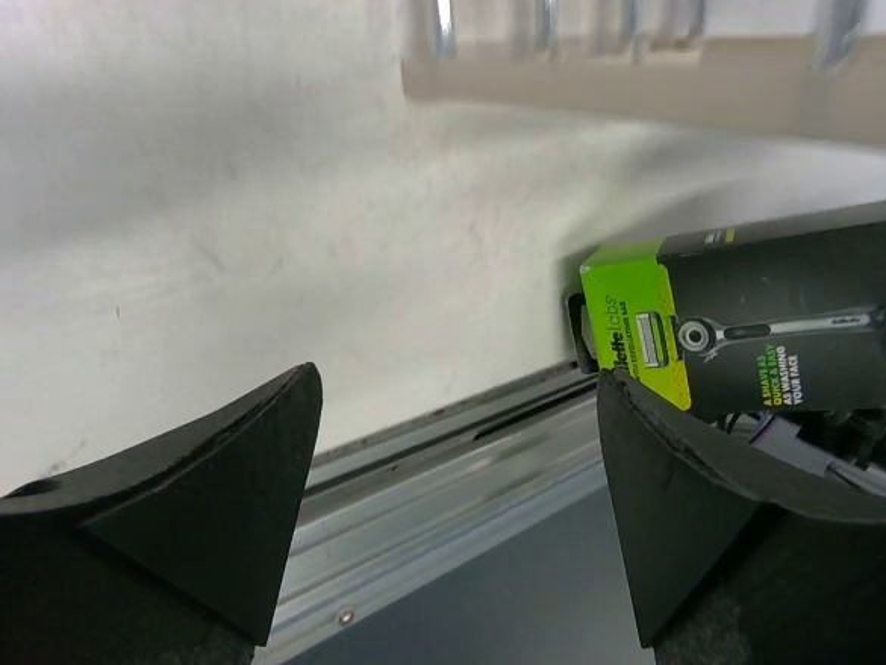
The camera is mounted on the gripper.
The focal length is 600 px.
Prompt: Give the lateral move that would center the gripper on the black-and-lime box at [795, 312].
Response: Looks like 16.6 centimeters to the right.

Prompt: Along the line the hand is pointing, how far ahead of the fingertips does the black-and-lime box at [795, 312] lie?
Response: 11.3 centimeters or so.

